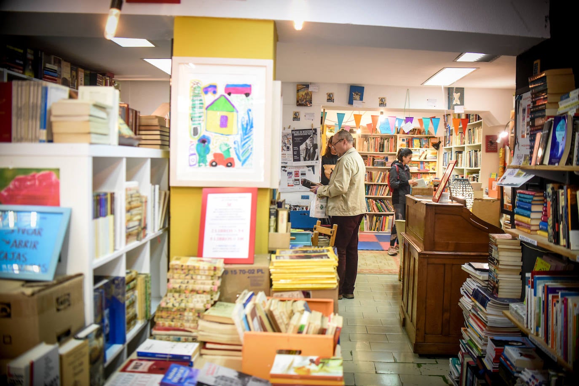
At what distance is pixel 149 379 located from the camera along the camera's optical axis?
169 centimetres

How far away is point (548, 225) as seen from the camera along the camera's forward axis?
2.04 metres

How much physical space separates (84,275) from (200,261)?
2.19 feet

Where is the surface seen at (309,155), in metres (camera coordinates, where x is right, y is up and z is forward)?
(0.32, 0.61, 6.09)

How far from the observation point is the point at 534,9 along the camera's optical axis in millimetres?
2609

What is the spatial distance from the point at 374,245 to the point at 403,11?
5236mm

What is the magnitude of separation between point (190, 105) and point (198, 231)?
33.1 inches

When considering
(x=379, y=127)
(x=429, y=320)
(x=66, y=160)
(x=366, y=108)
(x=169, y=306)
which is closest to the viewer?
(x=66, y=160)

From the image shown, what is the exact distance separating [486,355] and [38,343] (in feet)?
8.17

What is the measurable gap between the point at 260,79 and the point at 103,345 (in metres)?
1.75

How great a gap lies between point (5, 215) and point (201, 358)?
112cm

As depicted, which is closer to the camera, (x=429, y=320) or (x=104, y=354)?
(x=104, y=354)

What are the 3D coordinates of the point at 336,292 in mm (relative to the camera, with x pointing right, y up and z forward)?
(277, -594, 2248)

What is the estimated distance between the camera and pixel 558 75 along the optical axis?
2232 millimetres

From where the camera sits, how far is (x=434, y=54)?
4.21m

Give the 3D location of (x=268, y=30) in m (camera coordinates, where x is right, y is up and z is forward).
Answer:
(-0.14, 1.06, 2.46)

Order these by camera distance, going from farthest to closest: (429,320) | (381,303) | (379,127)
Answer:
1. (379,127)
2. (381,303)
3. (429,320)

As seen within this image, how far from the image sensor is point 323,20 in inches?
97.5

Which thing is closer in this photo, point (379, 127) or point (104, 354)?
point (104, 354)

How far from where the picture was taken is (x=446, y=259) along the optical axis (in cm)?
315

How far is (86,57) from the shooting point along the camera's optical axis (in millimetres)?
4480

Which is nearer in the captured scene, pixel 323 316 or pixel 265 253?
pixel 323 316

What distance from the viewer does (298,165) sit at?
6145 millimetres
